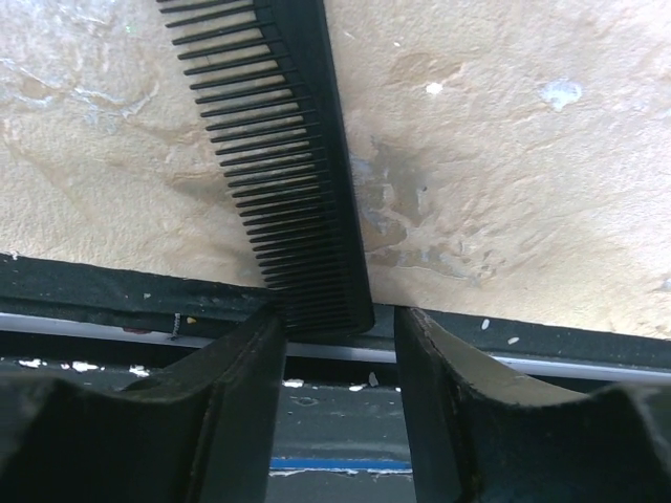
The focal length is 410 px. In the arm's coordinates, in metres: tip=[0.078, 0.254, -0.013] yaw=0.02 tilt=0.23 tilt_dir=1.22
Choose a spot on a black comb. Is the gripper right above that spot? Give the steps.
Black comb: pixel (259, 57)
Where the gripper would land: (339, 307)
Error right in the image ≈ -0.016 m
Error up in the image ≈ 0.088 m
Image right, in the arm's axes = (cos(yaw), sin(yaw)) = (cos(0.02), sin(0.02)) = (1.000, 0.020)
Image up, in the arm's axes = (-sin(yaw), cos(yaw)) = (-0.020, 1.000)
Move = error right × image right + error up × image up = -0.016 × (1.000, 0.020) + 0.088 × (-0.020, 1.000) = (-0.018, 0.088) m
Goal = tip + move = (0.078, 0.254) + (-0.018, 0.088) = (0.060, 0.342) m
Length of the move = √((-0.018)² + 0.088²) = 0.090 m
Lined up (within 0.02 m)? 0.090 ≥ 0.02, so no
